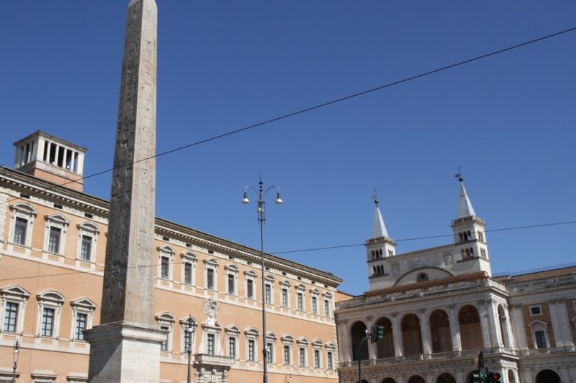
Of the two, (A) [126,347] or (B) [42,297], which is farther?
(B) [42,297]

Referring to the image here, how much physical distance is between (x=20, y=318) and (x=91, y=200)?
22.3 feet

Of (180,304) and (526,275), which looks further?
(526,275)

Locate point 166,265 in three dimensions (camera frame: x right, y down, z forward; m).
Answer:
(-6.64, 4.06, 33.86)

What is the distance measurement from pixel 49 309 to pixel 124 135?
13.0 m

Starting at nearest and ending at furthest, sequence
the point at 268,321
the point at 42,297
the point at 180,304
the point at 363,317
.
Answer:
1. the point at 42,297
2. the point at 180,304
3. the point at 268,321
4. the point at 363,317

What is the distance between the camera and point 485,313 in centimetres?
4207

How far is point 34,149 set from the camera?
103 ft

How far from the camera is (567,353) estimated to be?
1644 inches

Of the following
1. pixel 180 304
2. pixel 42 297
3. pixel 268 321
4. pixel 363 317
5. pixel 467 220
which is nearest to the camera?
pixel 42 297

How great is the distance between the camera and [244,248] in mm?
39496

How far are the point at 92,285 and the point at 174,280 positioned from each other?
542 cm

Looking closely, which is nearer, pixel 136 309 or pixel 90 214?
pixel 136 309

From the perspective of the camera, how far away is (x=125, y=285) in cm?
1569

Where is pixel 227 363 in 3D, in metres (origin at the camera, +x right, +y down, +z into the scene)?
(-3.42, 9.77, 35.38)

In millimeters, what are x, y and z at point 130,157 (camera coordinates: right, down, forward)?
(-4384, -936, 17261)

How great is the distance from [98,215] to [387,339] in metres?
27.8

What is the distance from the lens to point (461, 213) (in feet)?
198

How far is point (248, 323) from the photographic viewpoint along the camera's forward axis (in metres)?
38.4

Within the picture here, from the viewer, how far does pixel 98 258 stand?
1197 inches

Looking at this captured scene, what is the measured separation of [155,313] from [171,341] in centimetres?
205

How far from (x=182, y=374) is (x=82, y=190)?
11.1 metres

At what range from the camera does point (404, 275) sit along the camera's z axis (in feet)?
189
